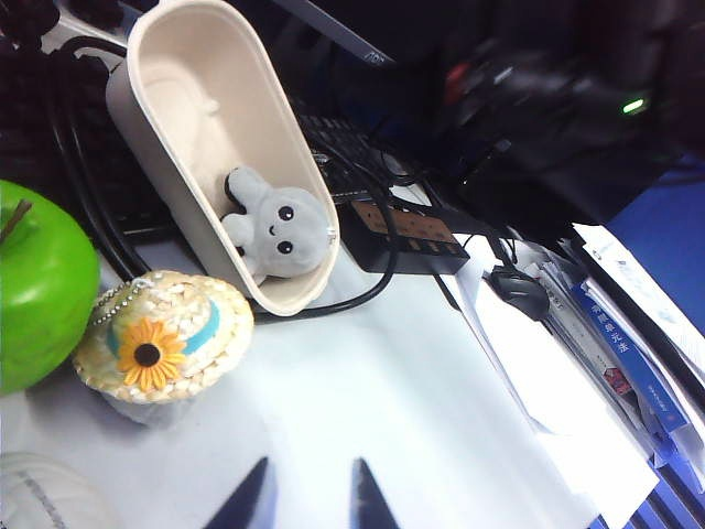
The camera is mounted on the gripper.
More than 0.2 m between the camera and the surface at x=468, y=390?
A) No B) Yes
B) Yes

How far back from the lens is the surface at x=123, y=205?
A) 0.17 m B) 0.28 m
B) 0.28 m

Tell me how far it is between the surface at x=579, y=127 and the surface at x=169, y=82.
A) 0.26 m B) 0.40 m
A) 0.26 m

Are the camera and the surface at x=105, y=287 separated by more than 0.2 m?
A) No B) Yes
B) Yes

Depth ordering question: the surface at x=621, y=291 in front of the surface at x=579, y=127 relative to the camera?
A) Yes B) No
B) No

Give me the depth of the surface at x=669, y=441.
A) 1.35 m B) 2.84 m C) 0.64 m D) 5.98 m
C) 0.64 m

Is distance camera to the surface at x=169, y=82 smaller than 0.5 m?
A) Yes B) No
A) Yes

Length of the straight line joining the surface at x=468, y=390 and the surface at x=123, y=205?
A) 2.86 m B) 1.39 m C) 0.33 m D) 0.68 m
C) 0.33 m

